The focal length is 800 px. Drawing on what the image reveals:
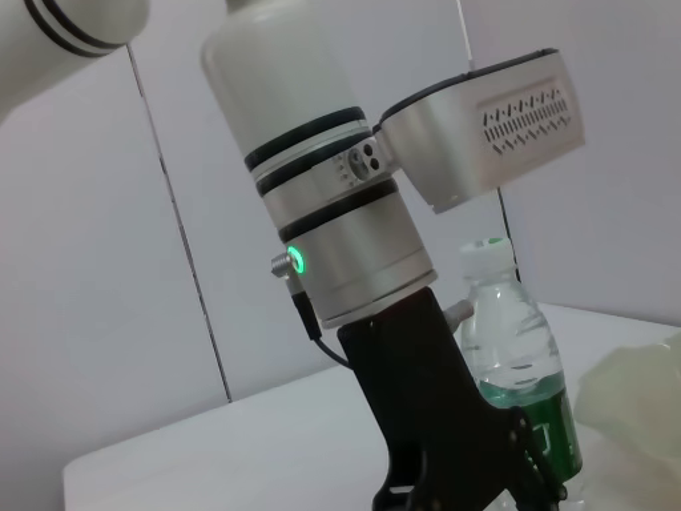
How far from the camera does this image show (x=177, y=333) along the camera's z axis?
0.917m

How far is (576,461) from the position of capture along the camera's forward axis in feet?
1.609

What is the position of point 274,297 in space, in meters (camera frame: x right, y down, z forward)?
(-0.078, 0.050, 0.951)

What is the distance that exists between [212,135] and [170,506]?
0.419 metres

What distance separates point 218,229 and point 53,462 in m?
0.307

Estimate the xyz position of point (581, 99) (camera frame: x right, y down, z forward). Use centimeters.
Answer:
(25.5, -16.5, 85.0)

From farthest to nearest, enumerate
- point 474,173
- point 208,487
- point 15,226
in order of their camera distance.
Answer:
1. point 15,226
2. point 208,487
3. point 474,173

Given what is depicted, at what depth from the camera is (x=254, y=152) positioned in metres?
0.349

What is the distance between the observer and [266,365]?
0.953 metres

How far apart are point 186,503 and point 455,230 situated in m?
0.500

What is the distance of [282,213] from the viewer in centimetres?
35.1

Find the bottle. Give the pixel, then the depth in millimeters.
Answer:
[518, 366], 477 millimeters

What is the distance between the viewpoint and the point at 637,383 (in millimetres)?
578

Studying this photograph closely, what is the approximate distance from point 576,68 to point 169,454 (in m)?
0.573

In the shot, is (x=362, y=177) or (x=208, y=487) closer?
(x=362, y=177)

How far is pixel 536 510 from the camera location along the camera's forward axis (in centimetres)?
36.7

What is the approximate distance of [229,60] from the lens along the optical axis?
343 mm

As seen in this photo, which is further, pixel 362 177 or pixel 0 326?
pixel 0 326
